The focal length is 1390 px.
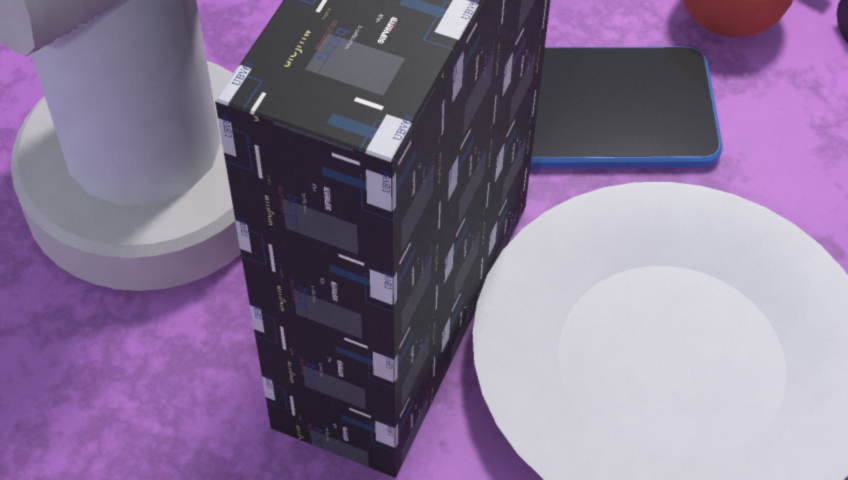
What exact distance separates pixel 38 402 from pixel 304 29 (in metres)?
0.255

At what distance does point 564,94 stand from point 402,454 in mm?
219

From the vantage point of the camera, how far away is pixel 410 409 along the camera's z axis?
1.868 ft

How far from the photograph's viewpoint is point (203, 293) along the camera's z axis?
644 mm

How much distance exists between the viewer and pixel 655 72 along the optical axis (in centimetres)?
71.5

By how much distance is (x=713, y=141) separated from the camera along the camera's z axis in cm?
68.9

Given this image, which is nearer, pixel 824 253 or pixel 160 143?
pixel 160 143

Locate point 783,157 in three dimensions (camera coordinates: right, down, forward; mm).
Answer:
(180, -41, 694)

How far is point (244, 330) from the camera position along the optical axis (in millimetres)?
633

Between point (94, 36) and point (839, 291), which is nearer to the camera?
point (94, 36)

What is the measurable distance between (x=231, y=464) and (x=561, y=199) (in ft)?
0.679

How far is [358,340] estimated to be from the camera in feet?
1.666

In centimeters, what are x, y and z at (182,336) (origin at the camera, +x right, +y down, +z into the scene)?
(-11.0, 4.4, 63.0)

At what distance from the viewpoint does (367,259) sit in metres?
0.461

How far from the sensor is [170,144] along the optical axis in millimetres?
604

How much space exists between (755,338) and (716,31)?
0.592 feet

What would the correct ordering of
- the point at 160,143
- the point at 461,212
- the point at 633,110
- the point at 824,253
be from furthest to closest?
the point at 633,110 > the point at 824,253 > the point at 160,143 > the point at 461,212
